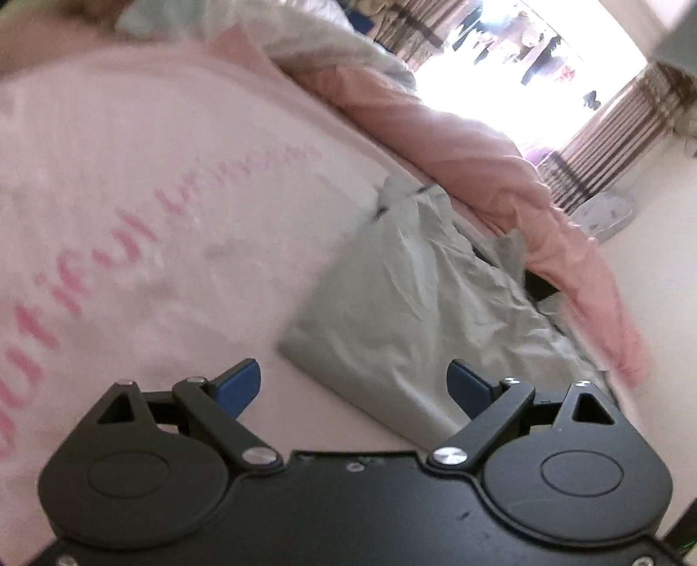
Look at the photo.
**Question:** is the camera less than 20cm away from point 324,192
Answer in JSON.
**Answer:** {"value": false}

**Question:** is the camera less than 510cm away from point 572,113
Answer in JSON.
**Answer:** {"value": true}

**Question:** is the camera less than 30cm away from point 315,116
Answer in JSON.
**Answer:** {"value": false}

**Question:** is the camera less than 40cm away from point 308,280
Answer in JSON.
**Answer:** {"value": true}

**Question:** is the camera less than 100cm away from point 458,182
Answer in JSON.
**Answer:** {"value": true}

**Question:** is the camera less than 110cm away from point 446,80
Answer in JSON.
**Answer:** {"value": false}

